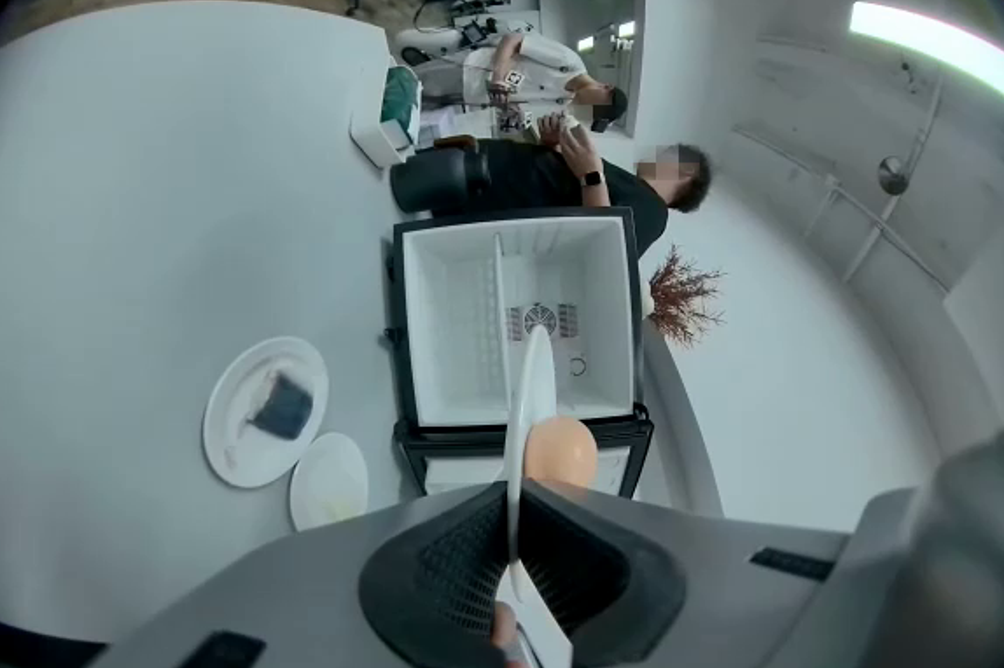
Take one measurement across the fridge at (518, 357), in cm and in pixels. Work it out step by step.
Actual size ≈ 46.8 cm
Endpoints: (396, 369), (640, 346)
Apparent size = √((640 - 396)² + (369 - 346)²) = 245 px
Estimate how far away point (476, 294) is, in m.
0.675
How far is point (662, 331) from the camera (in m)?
0.623
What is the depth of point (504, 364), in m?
0.523
